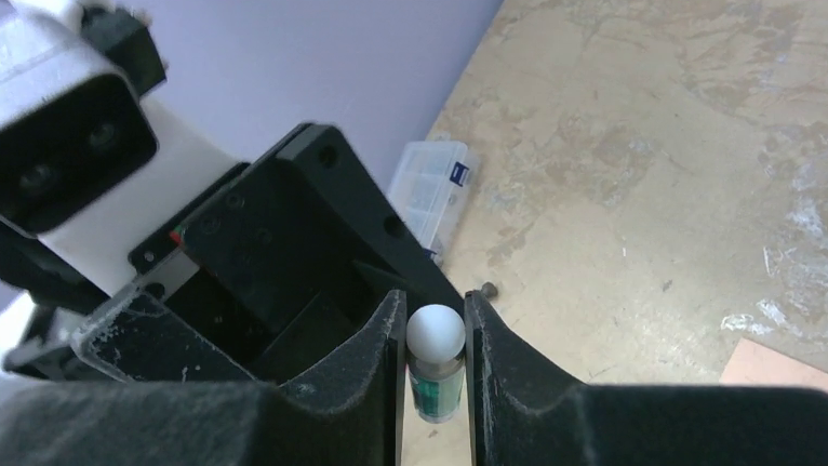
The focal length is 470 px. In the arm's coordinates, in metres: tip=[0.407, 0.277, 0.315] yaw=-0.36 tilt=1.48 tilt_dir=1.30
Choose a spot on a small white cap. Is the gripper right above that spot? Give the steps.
Small white cap: at (435, 323)
Spot straight below the gripper: (436, 332)
Gap right in the image ≈ 0.002 m
Gap up in the image ≈ 0.002 m
Image right, in the arm's axes = (cos(yaw), sin(yaw)) = (cos(-0.36), sin(-0.36)) = (0.936, -0.352)
Image up, in the arm's axes = (-sin(yaw), cos(yaw)) = (0.352, 0.936)
Move = gap right · image right + gap up · image up = 0.002 · (0.936, -0.352) + 0.002 · (0.352, 0.936) = (0.003, 0.001) m
Goal = tip + move = (0.407, 0.277) + (0.003, 0.001) = (0.410, 0.278) m
Length of the move = √(0.003² + 0.001²) = 0.003 m
Lined up (within 0.02 m)? 0.003 < 0.02, so yes
